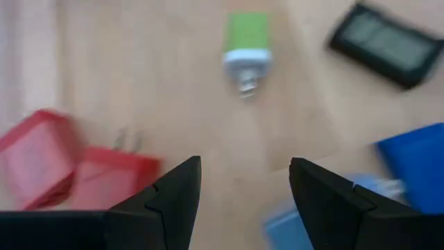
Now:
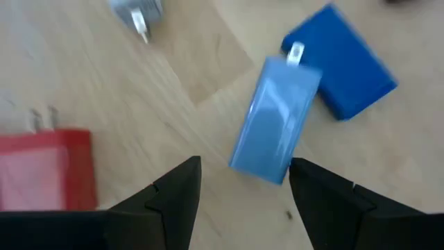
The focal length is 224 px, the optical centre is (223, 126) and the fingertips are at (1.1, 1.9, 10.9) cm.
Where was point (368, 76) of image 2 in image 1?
out of view
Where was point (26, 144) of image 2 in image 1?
[107, 159]
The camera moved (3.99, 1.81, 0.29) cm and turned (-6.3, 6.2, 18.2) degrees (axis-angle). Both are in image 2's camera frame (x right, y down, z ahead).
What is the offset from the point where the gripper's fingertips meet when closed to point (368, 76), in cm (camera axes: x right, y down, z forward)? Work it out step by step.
Same point in image 1: out of view, so can't triangulate
Estimated depth ~ 12.5 cm
Right of the camera = (x - centre x) * depth / focal length = (368 - 223) * 12.5 / 224 = 8.1 cm
Down from the camera = (y - centre y) * depth / focal length = (76 - 126) * 12.5 / 224 = -2.8 cm
From the fingertips = (right, down, depth) - fingertips = (8.1, -2.8, 12.5) - (1.1, 1.9, 10.9) = (7.0, -4.7, 1.6) cm
Would the fingertips close on that exact spot? no
